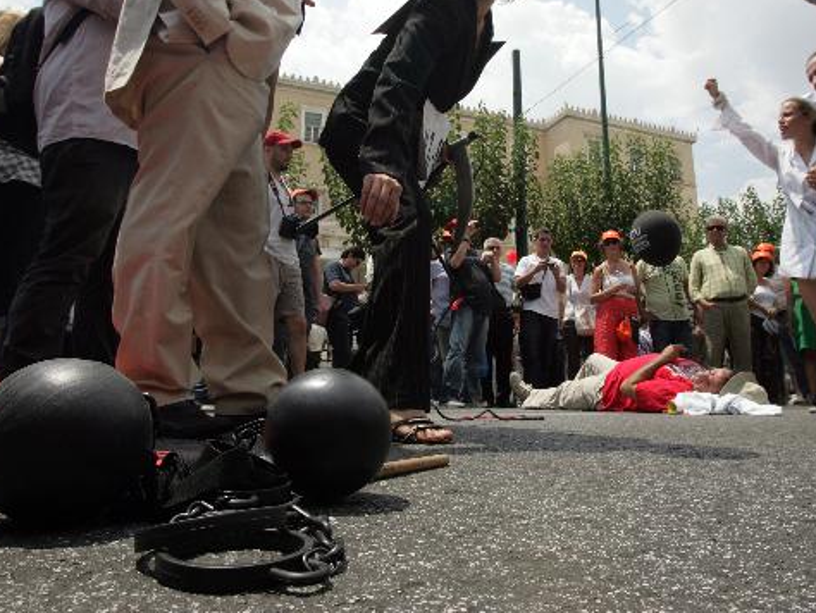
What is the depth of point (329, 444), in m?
1.66
